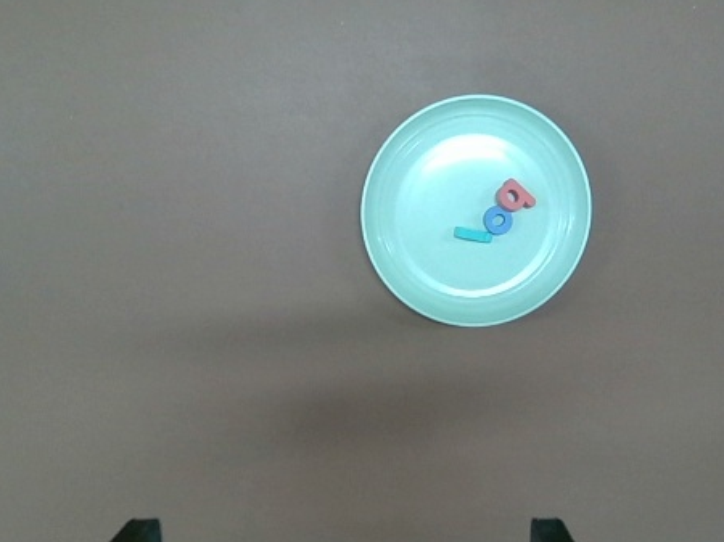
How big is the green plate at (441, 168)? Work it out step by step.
Real size ≈ 19.4 cm
Edge pixels: (395, 291), (558, 128)
Size in the image = √((558 − 395)² + (291 − 128)²) = 231 px
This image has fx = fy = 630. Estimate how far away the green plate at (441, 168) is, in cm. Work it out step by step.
Distance = focal length × real size ÷ size in the image = 630 × 19.4 ÷ 231 = 52.9 cm
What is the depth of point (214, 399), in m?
0.583
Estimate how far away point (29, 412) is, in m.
0.581
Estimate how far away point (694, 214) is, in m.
0.564
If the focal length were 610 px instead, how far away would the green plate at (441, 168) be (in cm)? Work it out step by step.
Distance = focal length × real size ÷ size in the image = 610 × 19.4 ÷ 231 = 51.2 cm
